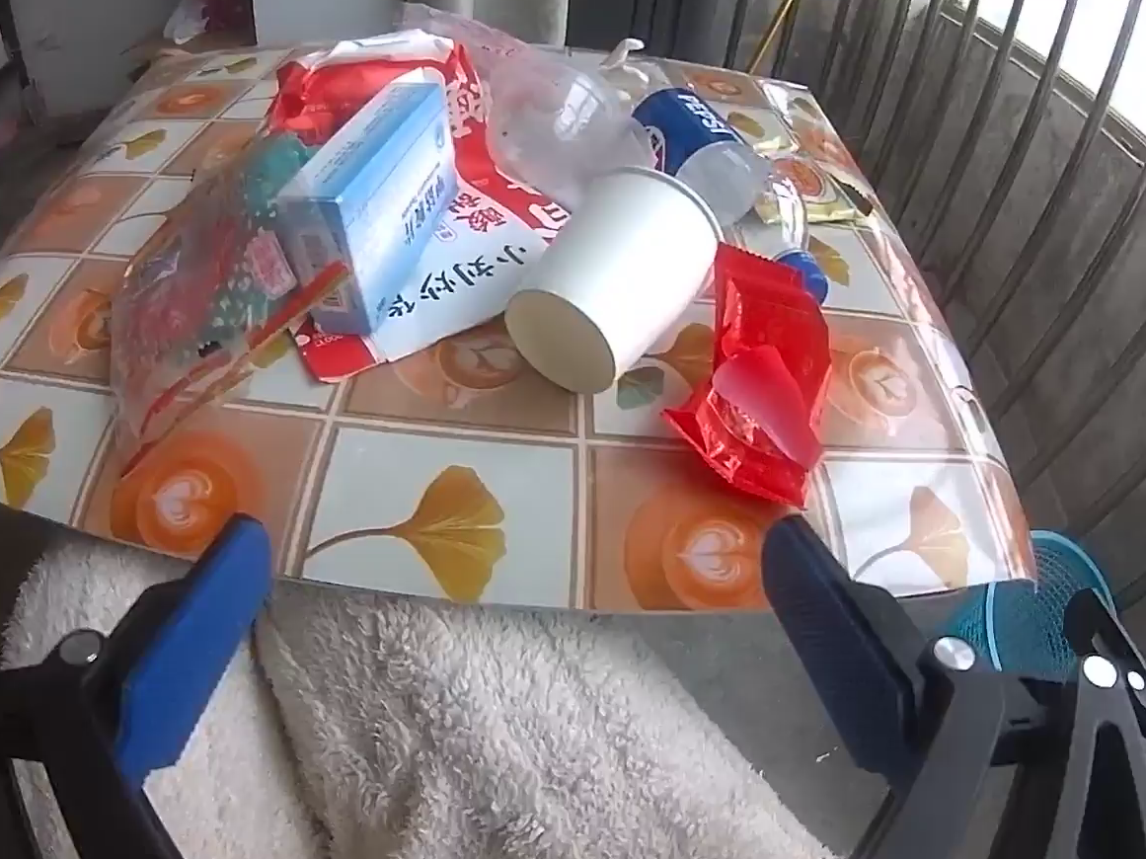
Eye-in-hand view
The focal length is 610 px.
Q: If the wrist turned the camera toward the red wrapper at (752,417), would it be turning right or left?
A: right
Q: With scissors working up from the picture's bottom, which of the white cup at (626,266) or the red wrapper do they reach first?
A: the red wrapper
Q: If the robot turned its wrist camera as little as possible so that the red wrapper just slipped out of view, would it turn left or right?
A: left
